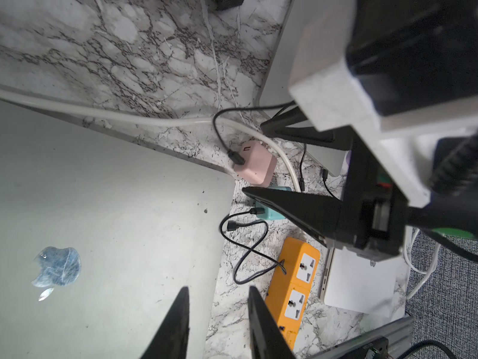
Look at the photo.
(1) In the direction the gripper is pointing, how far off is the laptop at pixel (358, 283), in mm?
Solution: 210 mm
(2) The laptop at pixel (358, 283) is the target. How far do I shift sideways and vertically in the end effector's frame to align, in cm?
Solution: right by 28.8 cm, down by 25.9 cm
